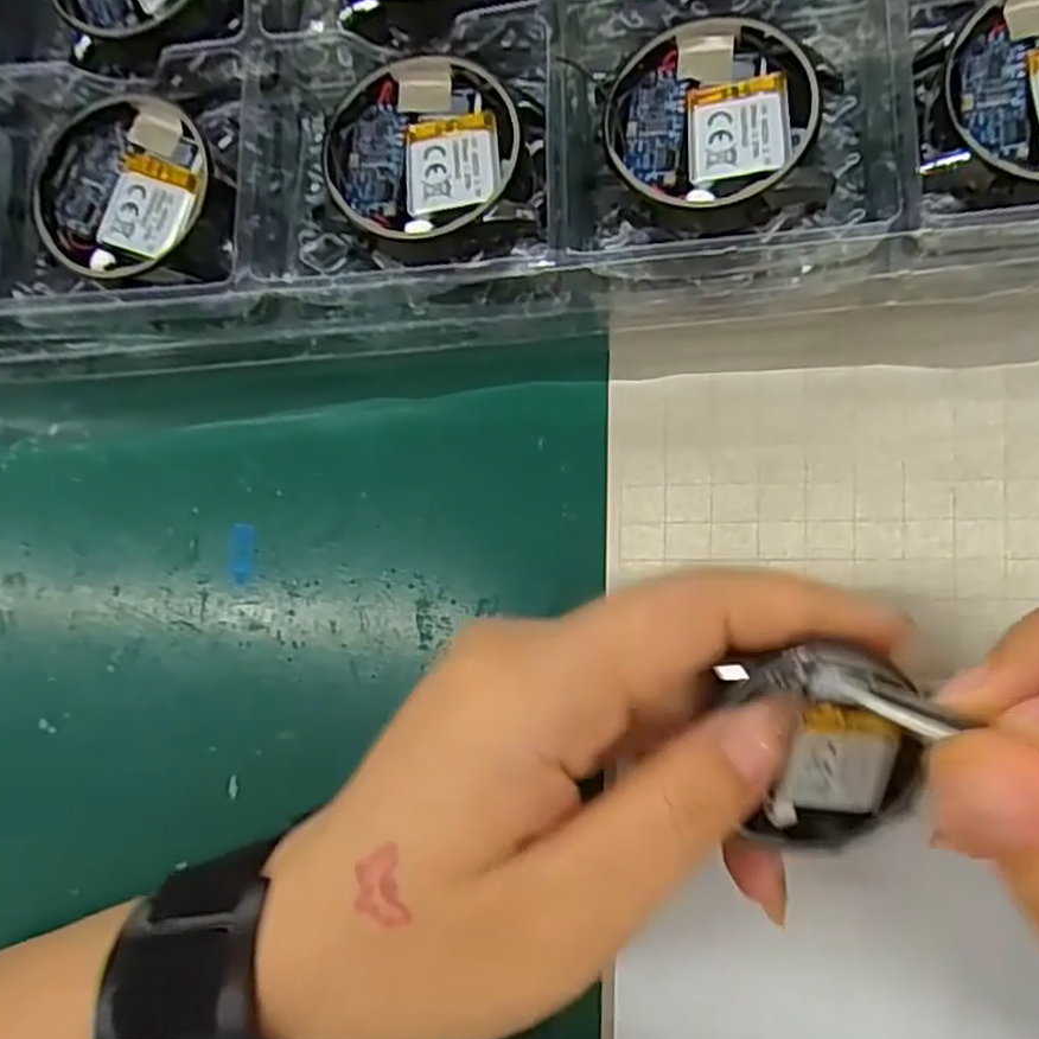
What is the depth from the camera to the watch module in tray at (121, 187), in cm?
18.4
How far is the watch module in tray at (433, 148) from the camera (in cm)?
17.6
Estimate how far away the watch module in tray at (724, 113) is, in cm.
16.8
